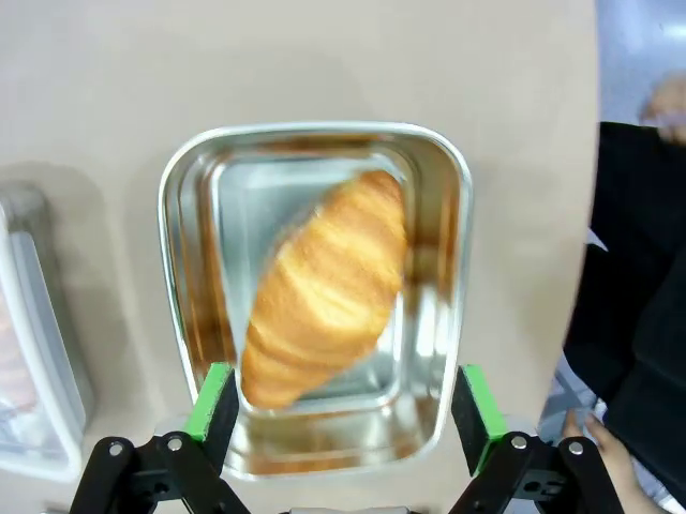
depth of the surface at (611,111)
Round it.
44 in
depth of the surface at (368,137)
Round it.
6 in
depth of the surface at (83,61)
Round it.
6 in
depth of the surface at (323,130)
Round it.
6 in
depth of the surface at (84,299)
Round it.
8 in
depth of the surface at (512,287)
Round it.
9 in
